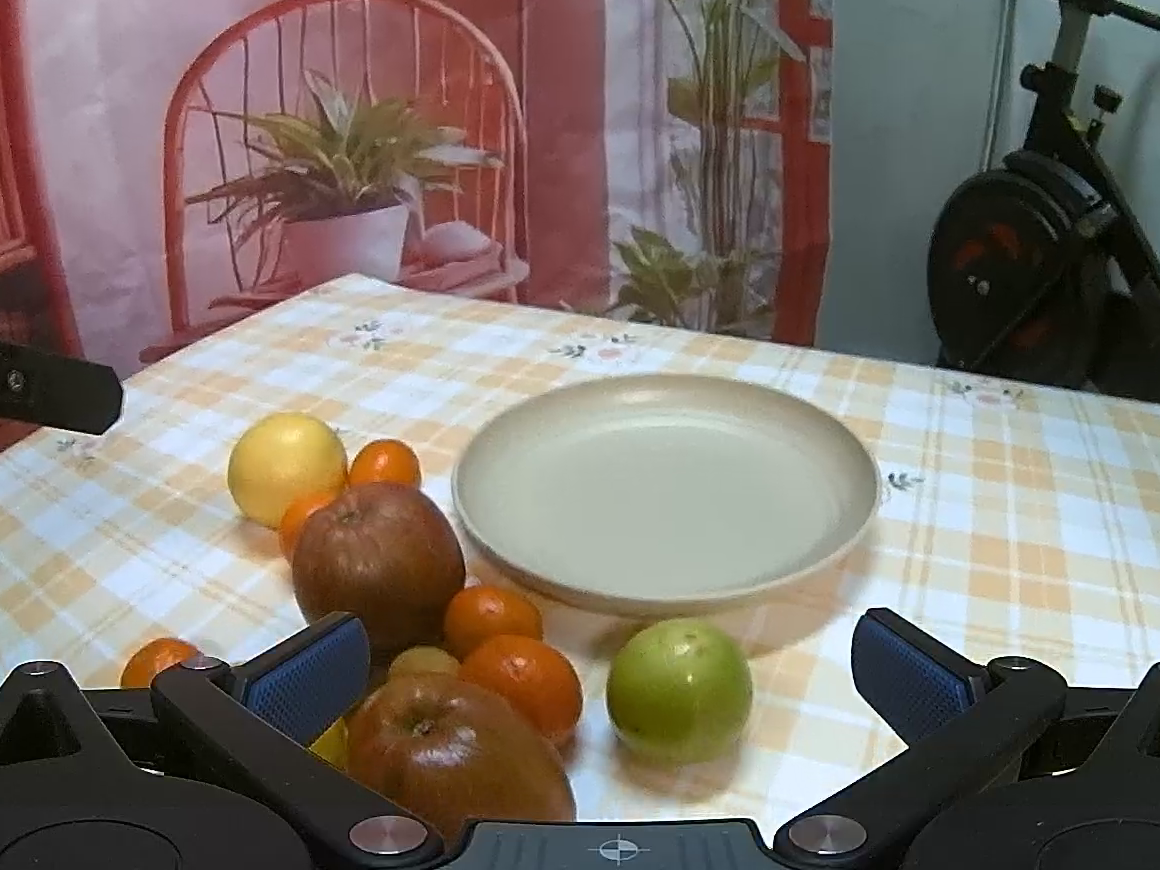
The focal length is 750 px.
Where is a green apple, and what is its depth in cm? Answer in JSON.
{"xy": [680, 692], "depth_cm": 20.9}
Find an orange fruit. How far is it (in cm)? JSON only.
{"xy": [530, 674], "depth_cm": 22.2}
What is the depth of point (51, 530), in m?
0.340
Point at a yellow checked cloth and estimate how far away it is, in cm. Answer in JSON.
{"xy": [1102, 538], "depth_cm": 31.4}
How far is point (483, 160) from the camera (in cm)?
80.7
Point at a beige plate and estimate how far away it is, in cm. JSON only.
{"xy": [652, 493], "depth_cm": 36.2}
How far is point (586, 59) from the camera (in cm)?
81.0
